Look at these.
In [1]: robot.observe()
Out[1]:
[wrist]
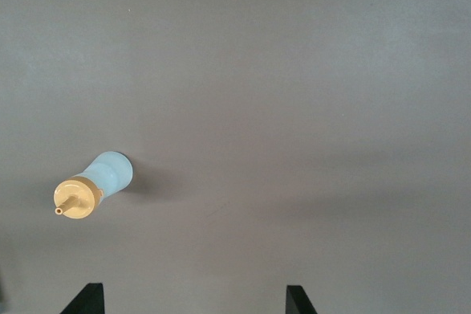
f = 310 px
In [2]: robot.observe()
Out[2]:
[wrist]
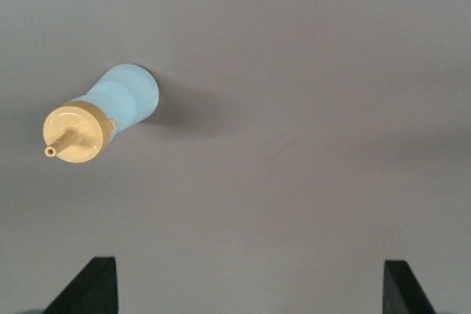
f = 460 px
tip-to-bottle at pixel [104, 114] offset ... 0.15 m left / 0.02 m up / 0.25 m forward.
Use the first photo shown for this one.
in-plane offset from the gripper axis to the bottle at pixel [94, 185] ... 0.15 m left / 0.02 m up.
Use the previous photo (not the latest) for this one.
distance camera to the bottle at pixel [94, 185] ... 0.40 m.
